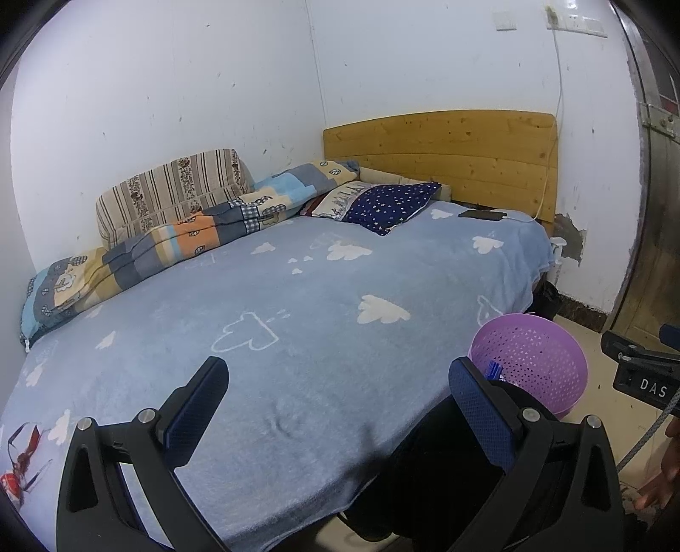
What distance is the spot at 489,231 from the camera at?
64.2 centimeters
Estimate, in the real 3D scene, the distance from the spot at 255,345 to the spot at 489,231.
66.0 centimeters
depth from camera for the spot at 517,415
6.2 centimeters
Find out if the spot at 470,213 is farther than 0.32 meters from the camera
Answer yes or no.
yes
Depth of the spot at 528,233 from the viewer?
59.4 centimeters
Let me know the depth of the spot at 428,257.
60.9 centimeters
